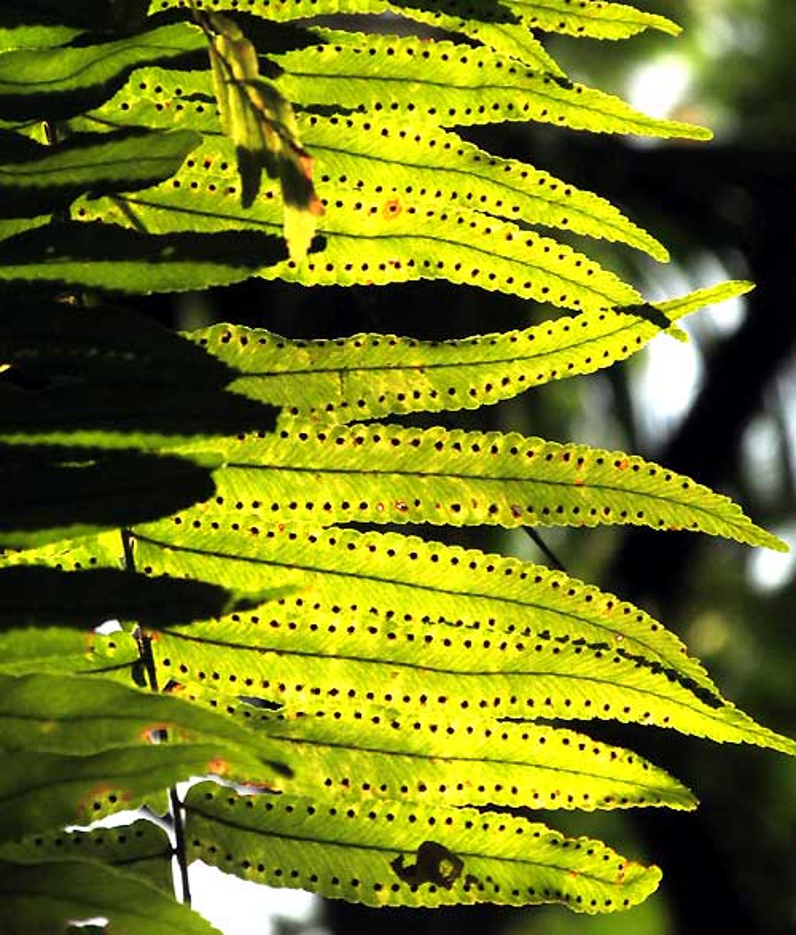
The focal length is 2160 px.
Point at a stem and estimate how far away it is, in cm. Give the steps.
Pixel: (163, 736)
Opposite edges: (124, 529), (188, 905)
Span in the image = √((188 − 124)² + (905 − 529)²) = 381 px
True span ≈ 6.3 cm
Distance from the camera = focal length × true span / span in the image = 2160 × 6.3 / 381 = 35.7 cm
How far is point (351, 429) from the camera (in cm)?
35.6
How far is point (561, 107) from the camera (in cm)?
37.4
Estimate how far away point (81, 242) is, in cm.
33.5
